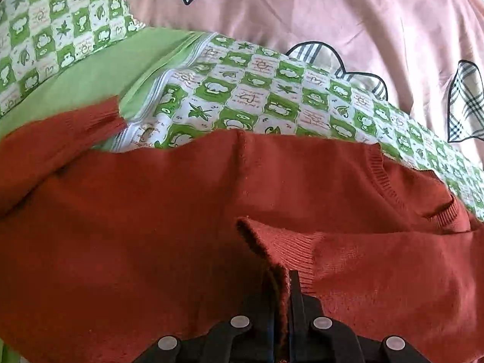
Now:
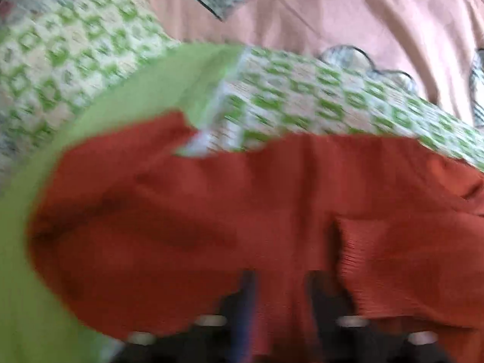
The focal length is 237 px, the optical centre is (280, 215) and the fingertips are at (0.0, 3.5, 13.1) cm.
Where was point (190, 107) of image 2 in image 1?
[126, 95]
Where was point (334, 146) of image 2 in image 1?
[273, 146]
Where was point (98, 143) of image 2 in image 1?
[28, 132]
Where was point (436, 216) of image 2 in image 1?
[389, 238]
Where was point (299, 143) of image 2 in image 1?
[229, 140]
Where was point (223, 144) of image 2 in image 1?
[149, 139]
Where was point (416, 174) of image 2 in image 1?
[373, 186]
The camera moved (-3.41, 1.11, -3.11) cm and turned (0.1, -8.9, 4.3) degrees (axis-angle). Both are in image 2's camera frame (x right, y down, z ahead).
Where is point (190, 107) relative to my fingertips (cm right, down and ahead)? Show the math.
In image 1: (126, 95)
Lens distortion: too large to triangulate
Estimated depth ~ 25.2 cm
Right of the camera ~ -11.1 cm
Down from the camera ~ -13.3 cm
From the fingertips = (right, down, depth) - fingertips = (-11.1, -13.3, 25.2) - (0.0, 3.5, 13.1) = (-11.1, -16.8, 12.1) cm
Between the fingers? no
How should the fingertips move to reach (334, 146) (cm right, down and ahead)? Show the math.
In image 1: (273, 146)
Lens distortion: too large to triangulate
Estimated depth ~ 24.1 cm
Right of the camera ~ 5.7 cm
Down from the camera ~ -7.4 cm
From the fingertips = (right, down, depth) - fingertips = (5.7, -7.4, 24.1) - (0.0, 3.5, 13.1) = (5.7, -10.9, 11.0) cm
Between the fingers? no
